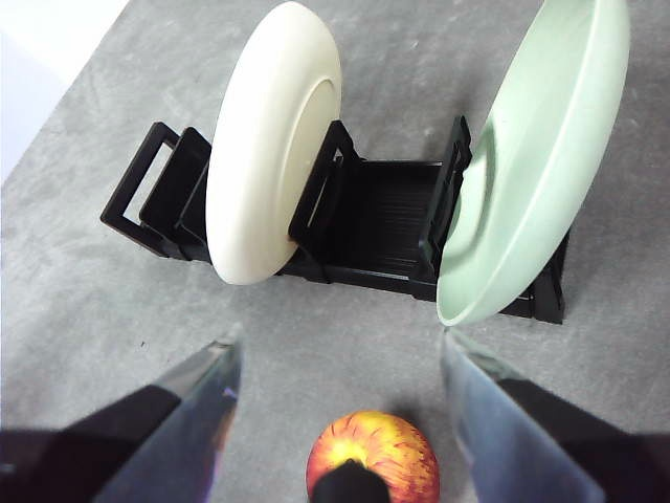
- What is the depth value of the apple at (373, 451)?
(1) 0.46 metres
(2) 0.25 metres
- 2
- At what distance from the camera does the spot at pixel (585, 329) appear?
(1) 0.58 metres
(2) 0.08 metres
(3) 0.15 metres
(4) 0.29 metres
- 4
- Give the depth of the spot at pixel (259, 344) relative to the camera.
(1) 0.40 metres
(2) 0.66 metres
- 1
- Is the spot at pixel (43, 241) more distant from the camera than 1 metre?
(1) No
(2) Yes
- 1
